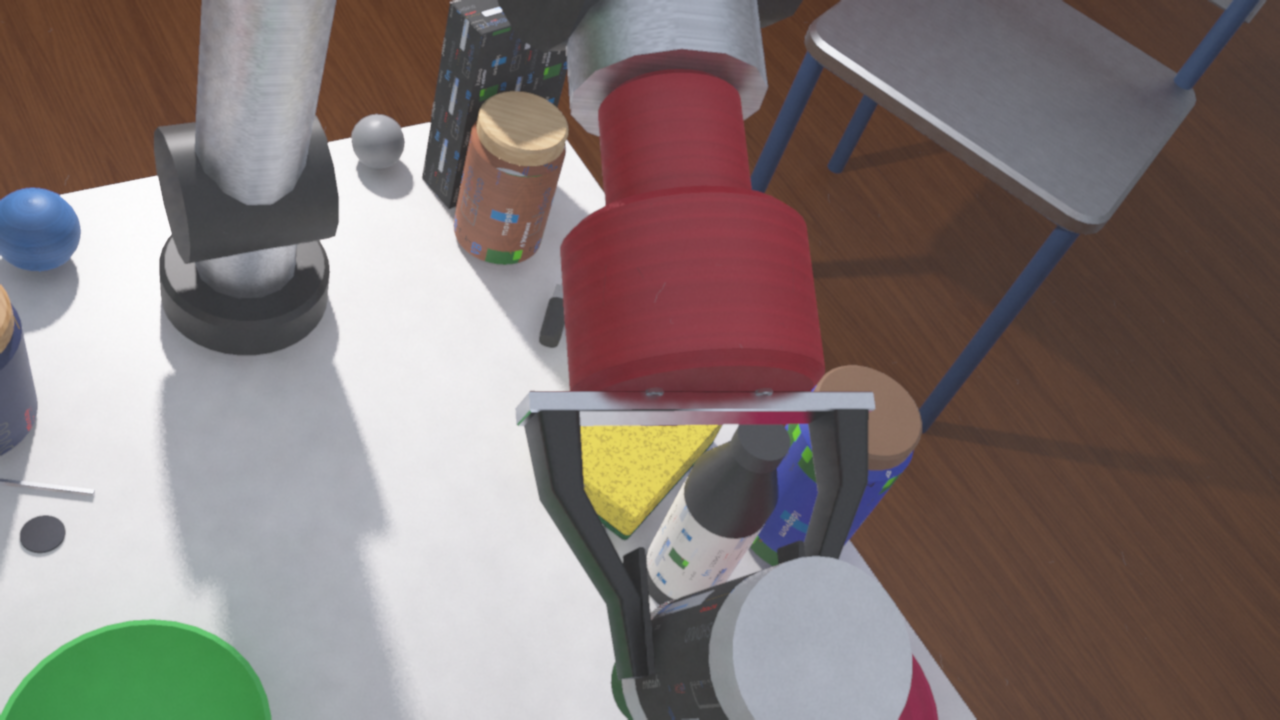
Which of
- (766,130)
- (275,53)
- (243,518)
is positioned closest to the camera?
(275,53)

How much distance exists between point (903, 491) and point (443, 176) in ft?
3.311

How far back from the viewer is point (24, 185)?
1.639 m

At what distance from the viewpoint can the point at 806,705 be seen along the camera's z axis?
277 millimetres

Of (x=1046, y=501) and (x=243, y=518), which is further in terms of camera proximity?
(x=1046, y=501)

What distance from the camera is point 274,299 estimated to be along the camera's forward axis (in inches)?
30.79

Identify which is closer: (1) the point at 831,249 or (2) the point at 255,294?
(2) the point at 255,294

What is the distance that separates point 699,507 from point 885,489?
4.80 inches

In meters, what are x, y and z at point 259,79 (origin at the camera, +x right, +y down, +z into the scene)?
(-0.190, -0.140, 0.608)

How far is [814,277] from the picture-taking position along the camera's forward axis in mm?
1926

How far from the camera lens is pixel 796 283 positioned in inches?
13.57

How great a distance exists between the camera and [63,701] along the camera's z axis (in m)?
0.619

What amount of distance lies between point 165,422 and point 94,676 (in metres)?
0.173

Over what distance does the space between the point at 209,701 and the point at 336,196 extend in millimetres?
296

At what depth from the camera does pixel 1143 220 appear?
2.243 meters

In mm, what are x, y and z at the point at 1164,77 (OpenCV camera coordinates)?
(721, -389, 1672)

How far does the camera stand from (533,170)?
82.2 centimetres
